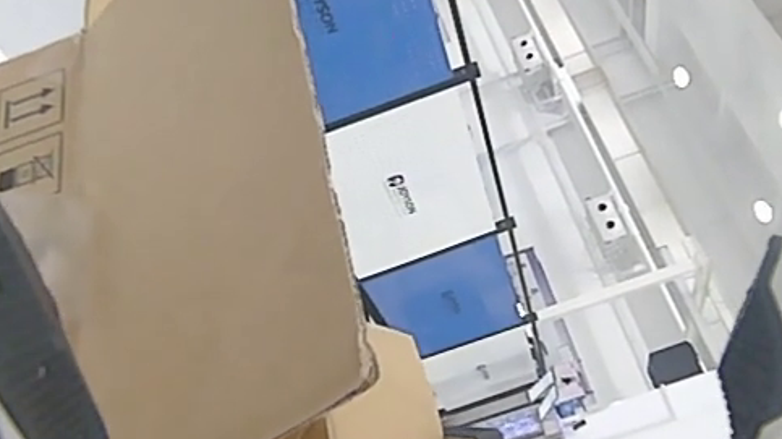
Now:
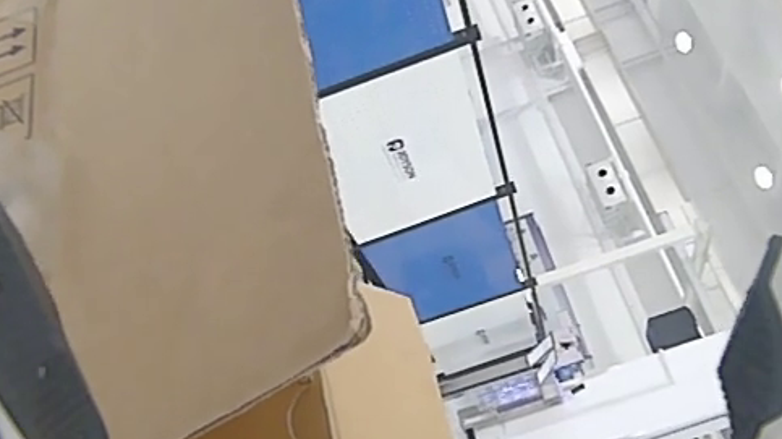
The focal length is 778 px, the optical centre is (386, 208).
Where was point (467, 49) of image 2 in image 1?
[466, 85]
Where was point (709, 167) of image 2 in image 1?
[709, 201]
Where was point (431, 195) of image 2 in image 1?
[431, 229]
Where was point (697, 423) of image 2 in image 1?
out of view
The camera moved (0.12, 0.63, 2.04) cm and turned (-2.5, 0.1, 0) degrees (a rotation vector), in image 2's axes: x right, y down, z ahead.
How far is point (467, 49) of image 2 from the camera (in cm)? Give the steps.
Same point in image 1: (466, 85)
Lens distortion: small
Without the rotation = (466, 85) rotated by (2.5, -0.1, 0) degrees = (465, 50)
Shift in x = 465 - 467 = -2 px, too small to triangulate
Estimated depth ~ 349.4 cm
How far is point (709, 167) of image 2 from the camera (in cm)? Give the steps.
Same point in image 1: (709, 201)
Lens distortion: small
Without the rotation = (709, 201) rotated by (2.5, -0.1, 0) degrees = (708, 167)
Shift in x = 708 - 709 = -1 px, too small to triangulate
Estimated depth ~ 683.3 cm
